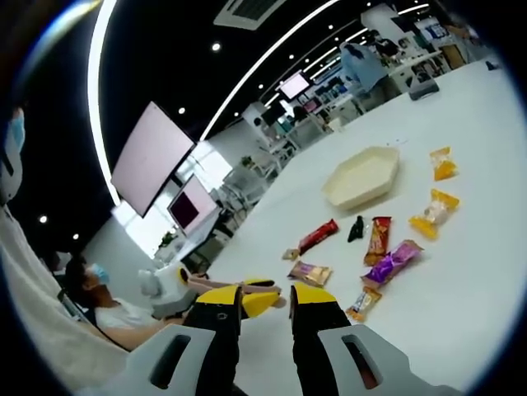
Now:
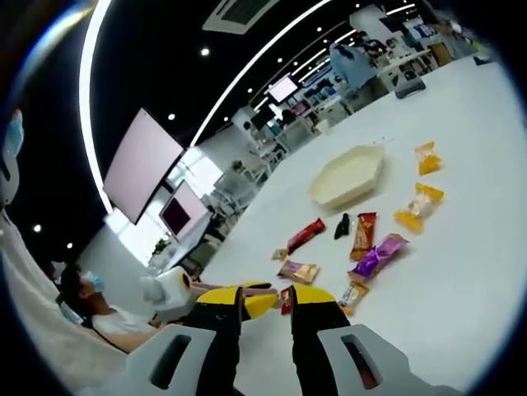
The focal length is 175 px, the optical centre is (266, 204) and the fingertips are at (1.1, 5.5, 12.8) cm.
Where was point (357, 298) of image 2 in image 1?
[370, 304]
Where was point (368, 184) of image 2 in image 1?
[383, 187]
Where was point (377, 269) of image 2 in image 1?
[391, 275]
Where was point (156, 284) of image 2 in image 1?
[153, 278]
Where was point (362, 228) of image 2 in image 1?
[377, 233]
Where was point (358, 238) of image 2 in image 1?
[373, 243]
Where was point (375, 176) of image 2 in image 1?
[390, 178]
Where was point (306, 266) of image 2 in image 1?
[318, 269]
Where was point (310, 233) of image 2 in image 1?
[322, 233]
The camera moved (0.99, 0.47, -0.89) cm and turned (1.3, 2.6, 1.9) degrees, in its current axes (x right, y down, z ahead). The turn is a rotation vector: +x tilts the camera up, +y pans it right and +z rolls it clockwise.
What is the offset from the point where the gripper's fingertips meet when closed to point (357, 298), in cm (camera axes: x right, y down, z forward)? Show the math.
Same point in image 1: (370, 304)
Lens distortion: too large to triangulate
Estimated depth ≈ 16.2 cm
Right of the camera ≈ 10.6 cm
Down from the camera ≈ 10.9 cm
Offset = (right, down, depth) - fingertips = (10.6, 10.9, 16.2) - (1.1, 5.5, 12.8) = (9.5, 5.4, 3.4) cm
Would the fingertips close on that exact spot? no
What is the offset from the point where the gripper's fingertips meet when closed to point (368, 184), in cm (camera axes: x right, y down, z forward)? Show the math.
Same point in image 1: (383, 187)
Lens distortion: too large to triangulate
Estimated depth ≈ 27.7 cm
Right of the camera ≈ 18.4 cm
Down from the camera ≈ -3.7 cm
Offset = (right, down, depth) - fingertips = (18.4, -3.7, 27.7) - (1.1, 5.5, 12.8) = (17.3, -9.2, 14.9) cm
Would the fingertips close on that exact spot? no
